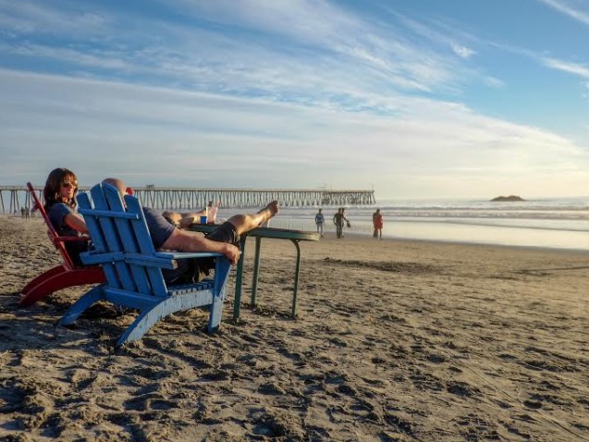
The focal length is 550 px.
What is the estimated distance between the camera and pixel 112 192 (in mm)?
3716

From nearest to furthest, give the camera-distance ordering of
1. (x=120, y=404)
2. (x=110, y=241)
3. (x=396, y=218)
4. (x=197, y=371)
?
1. (x=120, y=404)
2. (x=197, y=371)
3. (x=110, y=241)
4. (x=396, y=218)

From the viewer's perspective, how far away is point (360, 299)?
623cm

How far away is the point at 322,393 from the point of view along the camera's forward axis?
3068mm

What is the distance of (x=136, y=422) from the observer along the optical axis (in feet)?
8.12

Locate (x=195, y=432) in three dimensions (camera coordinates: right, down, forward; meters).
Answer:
(-0.45, 0.96, 2.45)

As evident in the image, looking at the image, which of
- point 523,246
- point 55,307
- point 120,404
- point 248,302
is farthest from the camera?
point 523,246

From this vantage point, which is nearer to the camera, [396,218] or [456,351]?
[456,351]

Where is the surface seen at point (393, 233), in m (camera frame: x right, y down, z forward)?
(4.87, 0.62, 27.07)

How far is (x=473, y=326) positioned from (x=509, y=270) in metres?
6.57

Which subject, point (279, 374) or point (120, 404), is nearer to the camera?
point (120, 404)

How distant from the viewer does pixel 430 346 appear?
4281mm

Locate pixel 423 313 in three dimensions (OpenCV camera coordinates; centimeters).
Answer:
(132, 95, 565)

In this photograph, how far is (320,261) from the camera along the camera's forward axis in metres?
10.9

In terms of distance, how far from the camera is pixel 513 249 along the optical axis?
60.2ft

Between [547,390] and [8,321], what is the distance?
376 centimetres

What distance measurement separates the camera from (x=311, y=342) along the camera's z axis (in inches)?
163

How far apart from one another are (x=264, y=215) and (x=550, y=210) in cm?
5089

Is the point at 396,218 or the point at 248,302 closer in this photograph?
the point at 248,302

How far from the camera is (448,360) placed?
3.93m

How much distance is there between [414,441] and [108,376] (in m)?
1.68

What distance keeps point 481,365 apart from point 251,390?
1.77 metres

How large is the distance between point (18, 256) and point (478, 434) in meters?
7.94
